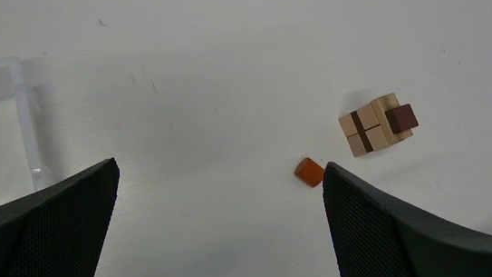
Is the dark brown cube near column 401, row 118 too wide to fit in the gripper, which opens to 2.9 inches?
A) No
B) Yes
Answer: A
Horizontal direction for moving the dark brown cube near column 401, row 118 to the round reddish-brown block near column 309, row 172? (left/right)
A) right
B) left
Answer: B
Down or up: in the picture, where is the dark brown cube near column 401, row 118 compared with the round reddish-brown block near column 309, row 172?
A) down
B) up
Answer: B
